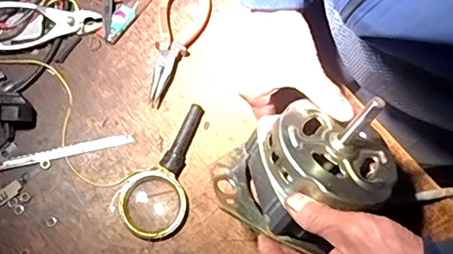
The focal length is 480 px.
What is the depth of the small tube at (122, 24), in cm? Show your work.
Edges: (122, 3), (114, 43)
Physical size ≈ 4.8 cm
Size in pixels = √((122 − 114)² + (43 − 3)²) = 41 px
Depth = focal length × physical size / size in pixels = 480 × 4.8 / 41 = 56.2 cm
